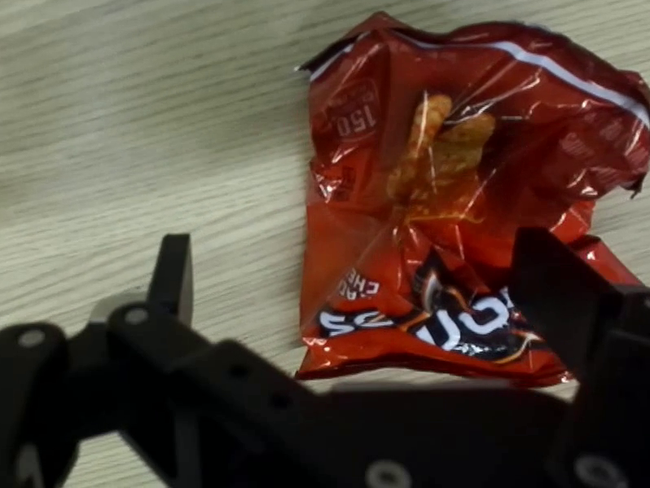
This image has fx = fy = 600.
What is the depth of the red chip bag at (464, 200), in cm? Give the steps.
Real size ~ 9.0 cm
Opposite edges: (306, 194), (595, 205)
Apparent size = sqrt((595 - 306)**2 + (205 - 194)**2) = 289 px
Depth = focal length * real size / apparent size = 600 * 9.0 / 289 = 18.7 cm
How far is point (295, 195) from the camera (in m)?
0.223
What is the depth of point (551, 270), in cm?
14.1
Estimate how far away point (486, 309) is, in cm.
18.6
